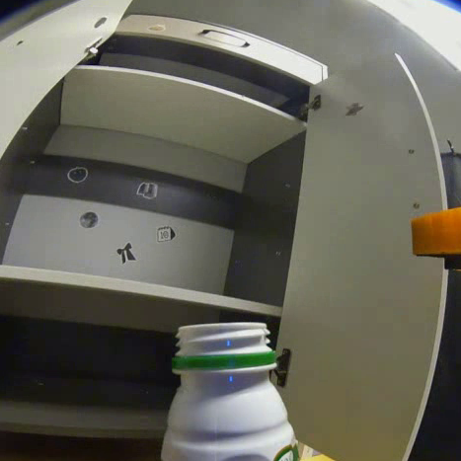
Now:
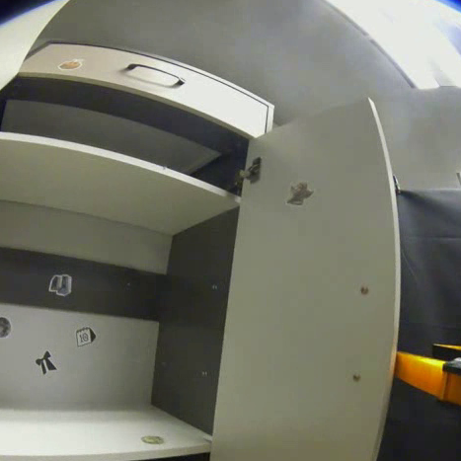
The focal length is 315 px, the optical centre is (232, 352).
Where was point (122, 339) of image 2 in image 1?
[200, 240]
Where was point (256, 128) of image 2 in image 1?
[314, 78]
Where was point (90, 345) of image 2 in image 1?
[169, 242]
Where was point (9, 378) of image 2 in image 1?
[90, 262]
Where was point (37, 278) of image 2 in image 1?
[126, 184]
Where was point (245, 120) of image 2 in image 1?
[304, 73]
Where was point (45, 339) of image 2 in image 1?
[129, 232]
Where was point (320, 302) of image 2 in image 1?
[374, 168]
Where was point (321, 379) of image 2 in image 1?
[382, 220]
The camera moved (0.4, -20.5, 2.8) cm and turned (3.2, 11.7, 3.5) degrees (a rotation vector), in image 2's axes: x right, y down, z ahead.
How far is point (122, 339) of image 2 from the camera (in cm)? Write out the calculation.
Same point in image 1: (200, 240)
Lens distortion: too large to triangulate
Depth by eye ≈ 63.4 cm
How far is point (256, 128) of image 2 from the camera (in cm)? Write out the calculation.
Same point in image 1: (314, 78)
Lens distortion: too large to triangulate
Depth by eye ≈ 45.1 cm
